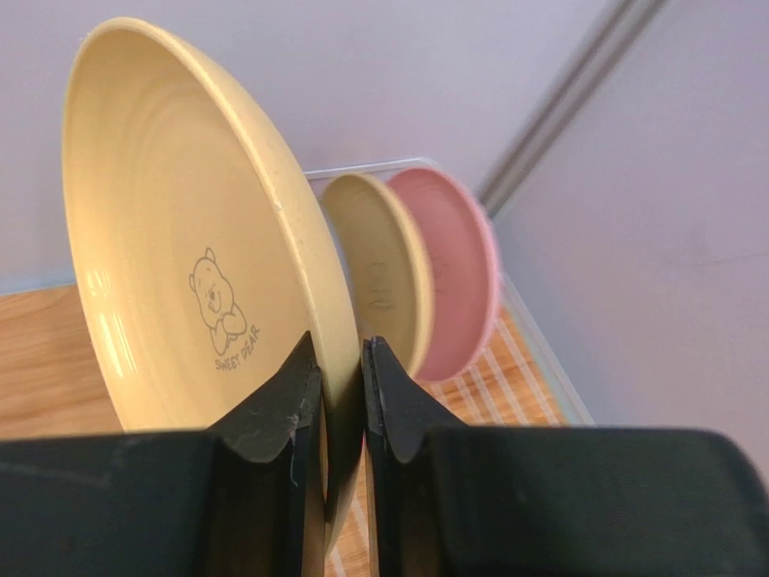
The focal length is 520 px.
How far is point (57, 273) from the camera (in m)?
0.487
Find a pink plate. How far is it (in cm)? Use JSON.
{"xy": [444, 209], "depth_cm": 45.5}
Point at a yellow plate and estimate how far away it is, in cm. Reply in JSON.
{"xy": [373, 225], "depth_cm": 42.5}
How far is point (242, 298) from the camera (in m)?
0.184
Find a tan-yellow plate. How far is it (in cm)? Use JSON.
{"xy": [206, 261], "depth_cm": 19.8}
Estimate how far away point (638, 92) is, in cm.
46.6
